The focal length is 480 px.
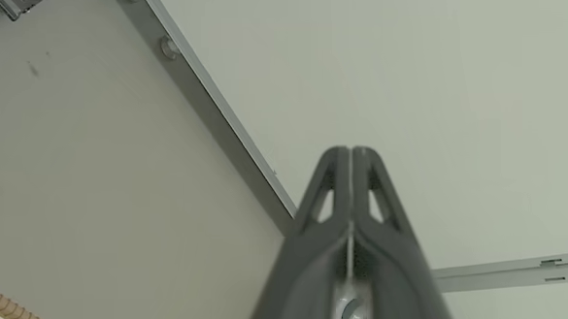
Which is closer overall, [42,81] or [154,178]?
[42,81]

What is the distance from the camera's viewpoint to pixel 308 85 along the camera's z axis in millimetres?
674

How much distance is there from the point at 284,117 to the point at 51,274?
36.2 cm

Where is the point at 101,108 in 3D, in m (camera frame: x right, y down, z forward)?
(-0.235, -0.069, 0.641)

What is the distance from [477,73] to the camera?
0.586m

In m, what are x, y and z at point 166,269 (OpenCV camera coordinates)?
(-0.160, 0.151, 0.686)

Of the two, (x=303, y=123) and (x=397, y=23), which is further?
(x=303, y=123)

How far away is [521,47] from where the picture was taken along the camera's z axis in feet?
1.796

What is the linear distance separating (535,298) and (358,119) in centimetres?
50.1

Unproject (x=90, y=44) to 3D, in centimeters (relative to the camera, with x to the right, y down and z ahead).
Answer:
(-25.3, -15.5, 64.8)

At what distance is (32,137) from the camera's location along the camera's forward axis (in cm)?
55.3

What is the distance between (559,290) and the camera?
810 millimetres

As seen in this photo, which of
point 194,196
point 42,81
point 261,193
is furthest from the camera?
point 261,193

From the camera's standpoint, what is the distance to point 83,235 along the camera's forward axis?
23.01 inches

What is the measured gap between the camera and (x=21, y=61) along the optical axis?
1.835 ft

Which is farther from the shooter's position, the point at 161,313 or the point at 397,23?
the point at 161,313

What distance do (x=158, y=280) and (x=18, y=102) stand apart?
287 mm

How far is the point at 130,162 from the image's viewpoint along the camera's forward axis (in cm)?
66.7

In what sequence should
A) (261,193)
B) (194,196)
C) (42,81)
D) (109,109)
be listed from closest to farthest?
(42,81), (109,109), (194,196), (261,193)

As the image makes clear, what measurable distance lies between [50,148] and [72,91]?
0.082 m

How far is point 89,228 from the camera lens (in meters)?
0.595

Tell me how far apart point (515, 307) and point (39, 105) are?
0.857 m

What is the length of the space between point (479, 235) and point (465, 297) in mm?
180
